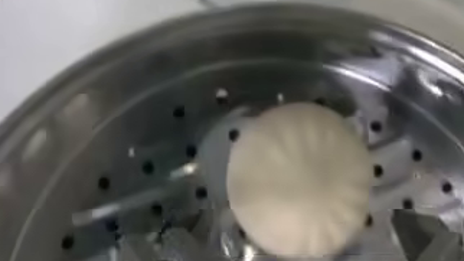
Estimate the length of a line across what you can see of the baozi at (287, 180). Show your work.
Actual size ~ 7.0 cm
Edges: (226, 180), (372, 180)
Size in pixels = 372 - 226 = 146 px
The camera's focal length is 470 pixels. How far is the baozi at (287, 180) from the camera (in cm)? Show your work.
Depth = focal length * actual size / size in pixels = 470 * 7.0 / 146 = 22.5 cm
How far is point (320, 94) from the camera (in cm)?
25.9
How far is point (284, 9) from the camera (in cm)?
20.2
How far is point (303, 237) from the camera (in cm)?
21.9
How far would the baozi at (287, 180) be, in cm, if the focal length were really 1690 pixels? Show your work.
Depth = focal length * actual size / size in pixels = 1690 * 7.0 / 146 = 81.0 cm
